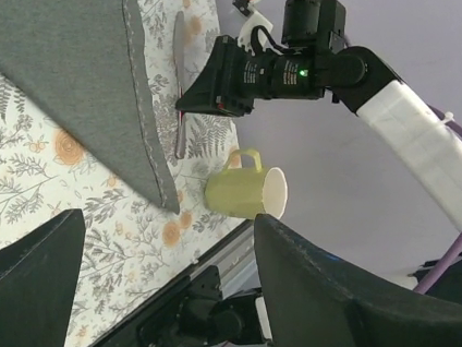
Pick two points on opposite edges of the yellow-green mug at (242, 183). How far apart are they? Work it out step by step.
Actual size ≈ 12.2 cm
Endpoints: (207, 183), (286, 183)
Size in the image = 286 - 207 = 79 px
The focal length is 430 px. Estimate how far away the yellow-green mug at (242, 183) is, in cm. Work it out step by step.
Depth = focal length · actual size / size in the image = 430 · 12.2 / 79 = 66.4 cm
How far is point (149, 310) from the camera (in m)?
0.59
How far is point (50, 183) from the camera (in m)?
0.47
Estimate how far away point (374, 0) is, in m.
0.63
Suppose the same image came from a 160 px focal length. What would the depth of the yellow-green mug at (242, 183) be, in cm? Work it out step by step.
Depth = focal length · actual size / size in the image = 160 · 12.2 / 79 = 24.7 cm
